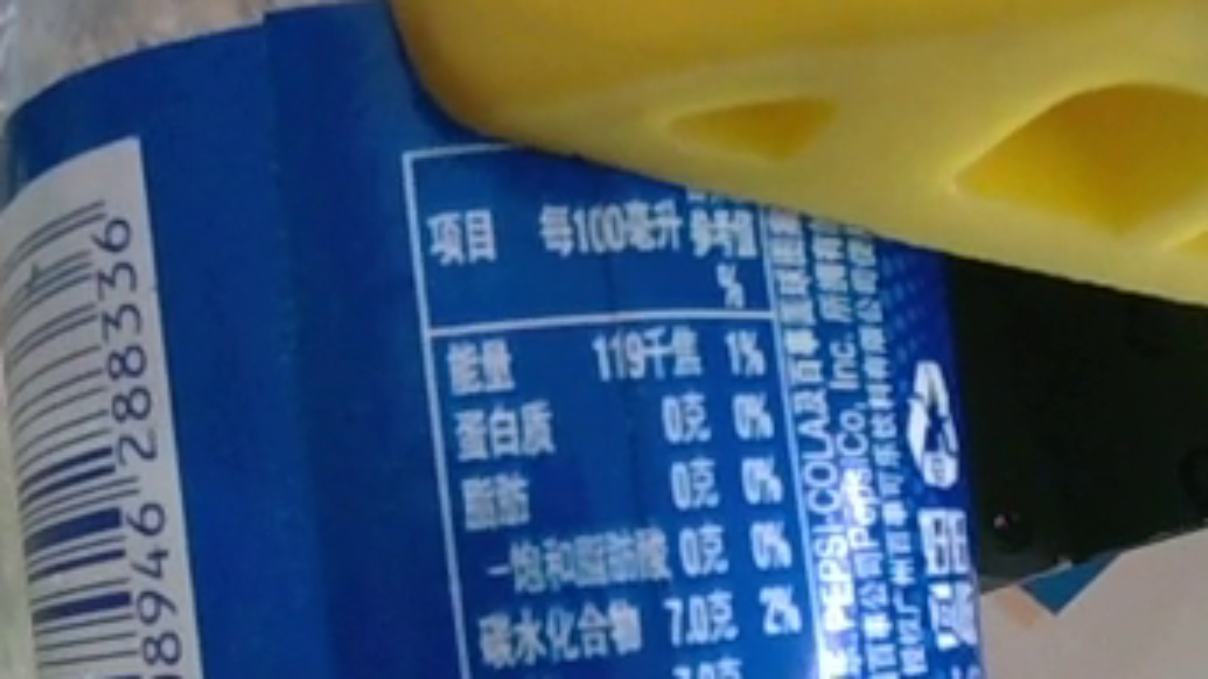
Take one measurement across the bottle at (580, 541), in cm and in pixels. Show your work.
Physical size ≈ 5.1 cm
Endpoints: (28, 577), (964, 516)
Apparent size = √((964 − 28)² + (577 − 516)²) = 938 px
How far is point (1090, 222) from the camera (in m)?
0.061
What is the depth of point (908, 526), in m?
0.071
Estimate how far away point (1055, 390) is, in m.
0.130
